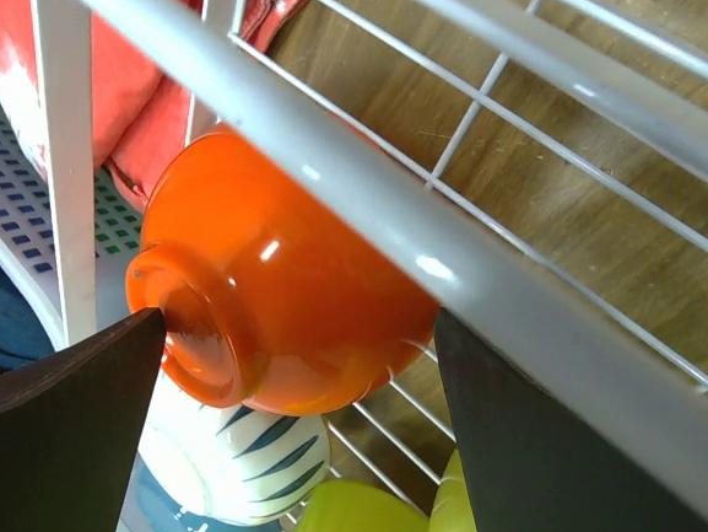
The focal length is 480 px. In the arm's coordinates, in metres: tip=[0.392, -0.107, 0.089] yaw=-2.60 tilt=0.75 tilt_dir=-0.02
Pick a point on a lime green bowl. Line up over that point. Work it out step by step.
Lime green bowl: at (349, 514)
Going straight down, the gripper lands at: (297, 319)
Offset right in the picture ~ 0.011 m
Offset up in the picture ~ -0.107 m
Picture right, in the arm's axes = (cos(yaw), sin(yaw)) = (cos(-2.60), sin(-2.60)) = (-0.857, -0.516)
Picture up, in the arm's axes = (-sin(yaw), cos(yaw)) = (0.516, -0.857)
Move = offset right * picture right + offset up * picture up = 0.011 * (-0.857, -0.516) + (-0.107) * (0.516, -0.857) = (-0.065, 0.086) m
New position = tip + move = (0.392, -0.107) + (-0.065, 0.086) = (0.327, -0.021) m
Distance to move = sqrt((-0.065)**2 + 0.086**2) = 0.108 m
Already lined up (within 0.02 m)? 0.108 >= 0.02, so no
